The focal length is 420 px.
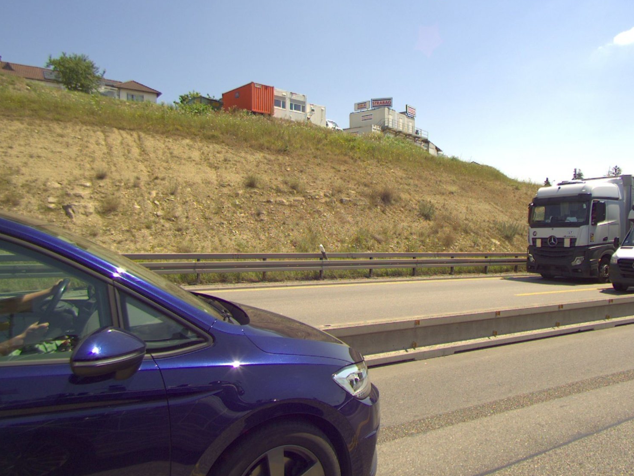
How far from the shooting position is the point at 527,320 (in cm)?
637

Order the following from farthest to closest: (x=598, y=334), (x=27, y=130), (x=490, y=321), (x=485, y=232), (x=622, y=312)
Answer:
1. (x=485, y=232)
2. (x=27, y=130)
3. (x=622, y=312)
4. (x=598, y=334)
5. (x=490, y=321)

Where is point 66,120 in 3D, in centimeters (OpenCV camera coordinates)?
(-1227, -556, 2125)

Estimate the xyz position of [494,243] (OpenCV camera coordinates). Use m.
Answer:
(10.50, 0.28, 24.46)

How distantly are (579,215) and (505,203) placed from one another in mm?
16422

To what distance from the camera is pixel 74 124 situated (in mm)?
21173

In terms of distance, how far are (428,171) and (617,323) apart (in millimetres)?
24921

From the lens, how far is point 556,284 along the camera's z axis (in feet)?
44.1

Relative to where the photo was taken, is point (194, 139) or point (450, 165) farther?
point (450, 165)

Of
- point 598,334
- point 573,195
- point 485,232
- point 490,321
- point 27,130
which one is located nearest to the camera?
point 490,321

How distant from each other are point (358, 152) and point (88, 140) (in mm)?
16385

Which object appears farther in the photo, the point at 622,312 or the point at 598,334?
the point at 622,312

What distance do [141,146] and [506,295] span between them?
59.7 feet

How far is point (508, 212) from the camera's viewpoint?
97.0ft

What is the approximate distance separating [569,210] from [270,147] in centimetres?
1652

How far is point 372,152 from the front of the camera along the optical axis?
30.7m

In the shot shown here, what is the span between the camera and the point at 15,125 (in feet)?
63.4

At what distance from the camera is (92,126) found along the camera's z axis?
2148 centimetres

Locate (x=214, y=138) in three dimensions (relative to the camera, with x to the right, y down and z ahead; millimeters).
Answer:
(-5879, -5523, 24587)

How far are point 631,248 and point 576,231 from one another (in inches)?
104

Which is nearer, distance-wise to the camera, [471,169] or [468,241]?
[468,241]

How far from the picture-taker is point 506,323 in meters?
6.14

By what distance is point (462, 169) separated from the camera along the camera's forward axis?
111 ft
